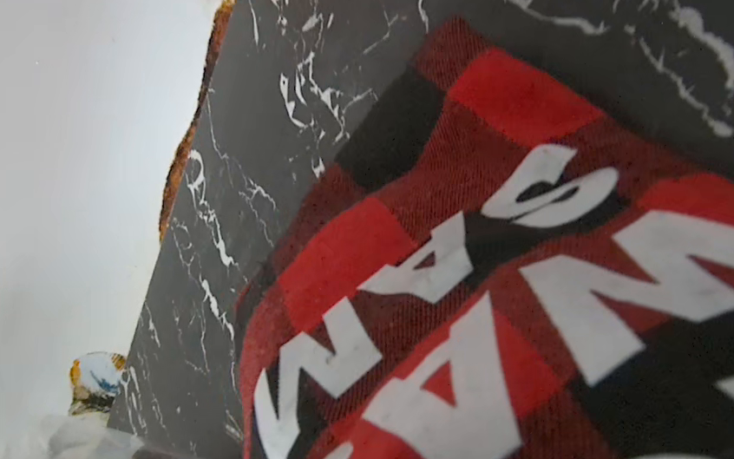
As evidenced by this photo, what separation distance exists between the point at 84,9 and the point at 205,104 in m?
0.074

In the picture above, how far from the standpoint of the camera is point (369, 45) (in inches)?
9.75

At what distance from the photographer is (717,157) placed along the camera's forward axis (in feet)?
0.444

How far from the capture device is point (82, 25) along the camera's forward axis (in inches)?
14.20

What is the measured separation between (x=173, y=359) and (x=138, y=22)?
0.203 meters

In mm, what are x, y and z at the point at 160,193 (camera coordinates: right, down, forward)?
(-149, -21, 454)

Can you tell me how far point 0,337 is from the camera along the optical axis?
0.484 m

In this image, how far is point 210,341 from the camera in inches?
14.58

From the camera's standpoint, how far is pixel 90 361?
544 mm

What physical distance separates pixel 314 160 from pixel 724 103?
18.0 centimetres

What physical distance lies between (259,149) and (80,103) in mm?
139

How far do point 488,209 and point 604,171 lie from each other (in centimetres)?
3.1

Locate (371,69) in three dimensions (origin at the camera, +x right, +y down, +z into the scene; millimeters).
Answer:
(3, -58, 246)

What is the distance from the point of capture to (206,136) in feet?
1.238

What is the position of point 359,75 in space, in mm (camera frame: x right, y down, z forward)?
(-2, -58, 253)

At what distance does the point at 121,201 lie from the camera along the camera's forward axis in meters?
0.446

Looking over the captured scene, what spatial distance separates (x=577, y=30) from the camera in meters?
0.169
